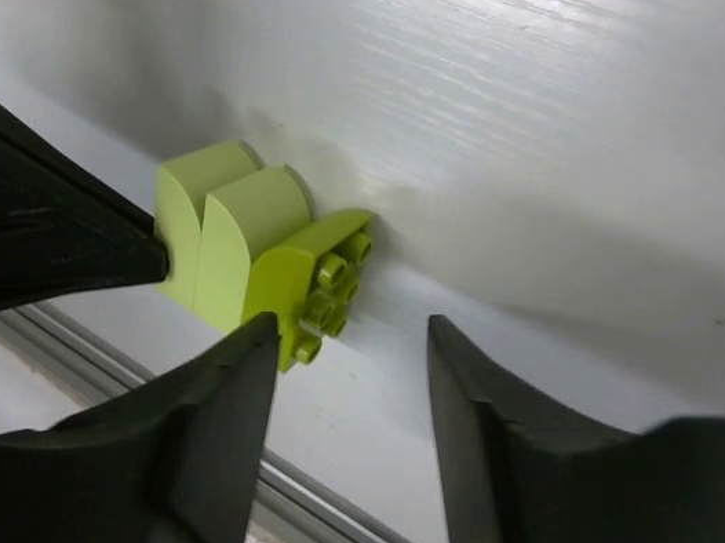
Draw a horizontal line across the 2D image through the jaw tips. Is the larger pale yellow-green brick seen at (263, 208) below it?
no
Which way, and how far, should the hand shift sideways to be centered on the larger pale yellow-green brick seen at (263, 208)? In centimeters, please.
2.6 left
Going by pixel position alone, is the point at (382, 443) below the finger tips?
yes
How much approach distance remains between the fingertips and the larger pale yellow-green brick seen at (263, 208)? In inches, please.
1.3
